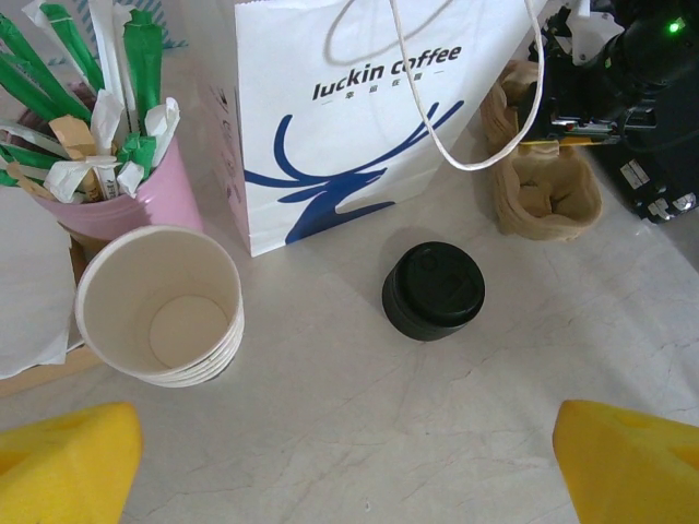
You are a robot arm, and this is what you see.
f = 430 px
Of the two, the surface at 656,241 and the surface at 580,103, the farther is the surface at 656,241.
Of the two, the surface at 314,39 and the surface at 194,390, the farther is the surface at 194,390.
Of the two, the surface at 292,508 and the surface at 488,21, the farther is the surface at 292,508.
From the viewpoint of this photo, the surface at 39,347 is 33cm away.
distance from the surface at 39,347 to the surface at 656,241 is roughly 67cm
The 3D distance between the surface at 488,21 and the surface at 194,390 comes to 37cm.
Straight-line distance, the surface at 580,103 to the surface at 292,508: 44cm.
